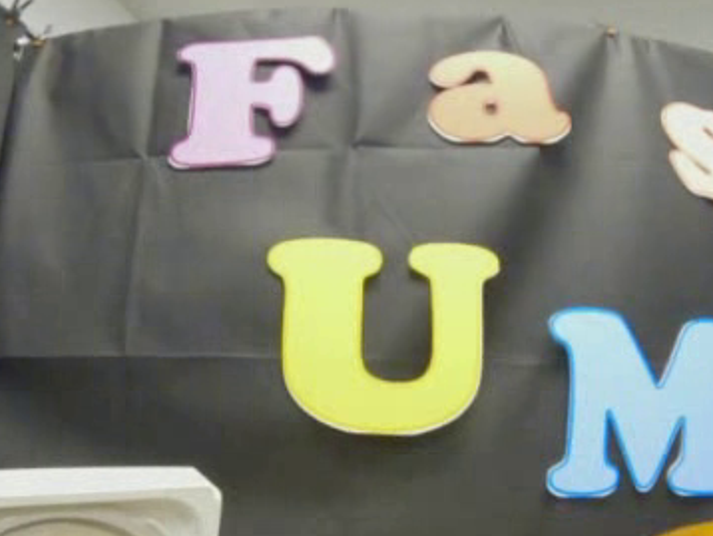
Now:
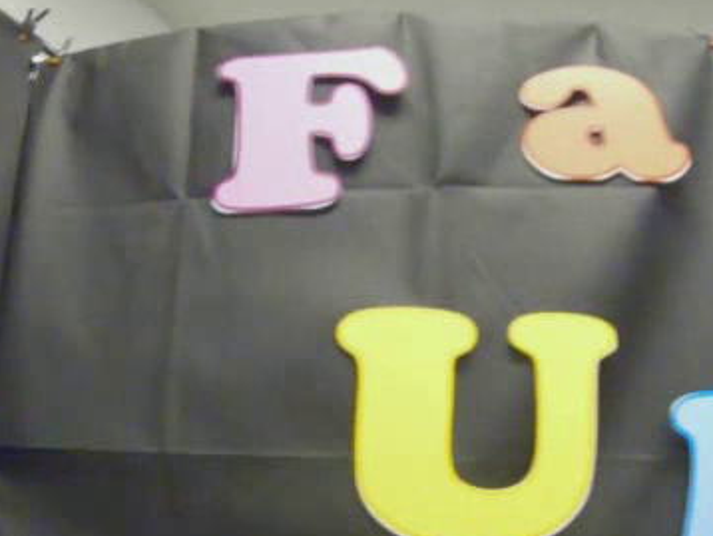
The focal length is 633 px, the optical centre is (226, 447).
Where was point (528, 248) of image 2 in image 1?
[429, 195]
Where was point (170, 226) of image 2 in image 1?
[133, 178]
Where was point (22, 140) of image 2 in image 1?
[9, 108]
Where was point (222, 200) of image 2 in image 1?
[176, 157]
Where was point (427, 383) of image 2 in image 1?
[341, 298]
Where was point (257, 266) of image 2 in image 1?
[205, 209]
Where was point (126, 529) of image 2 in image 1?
[89, 425]
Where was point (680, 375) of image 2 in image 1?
[557, 295]
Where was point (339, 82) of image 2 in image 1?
[278, 64]
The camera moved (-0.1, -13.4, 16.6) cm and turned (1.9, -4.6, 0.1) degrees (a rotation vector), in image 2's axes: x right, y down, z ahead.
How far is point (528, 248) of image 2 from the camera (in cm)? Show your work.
Same point in image 1: (429, 195)
Lens distortion: too large to triangulate
Estimated depth ≈ 73.2 cm
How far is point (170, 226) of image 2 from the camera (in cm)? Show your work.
Same point in image 1: (133, 178)
Lens distortion: too large to triangulate
Estimated depth ≈ 87.5 cm
